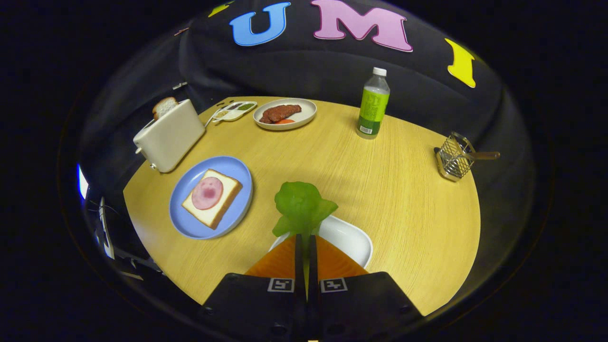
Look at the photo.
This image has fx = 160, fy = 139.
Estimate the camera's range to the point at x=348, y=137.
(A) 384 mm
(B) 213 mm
(A)
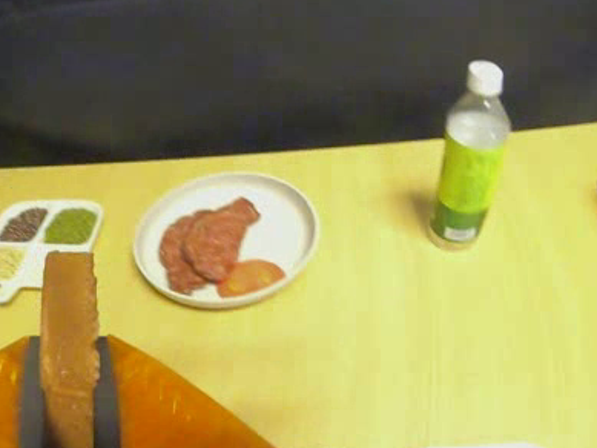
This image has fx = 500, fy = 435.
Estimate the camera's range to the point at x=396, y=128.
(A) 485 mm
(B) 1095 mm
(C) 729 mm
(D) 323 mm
(C)
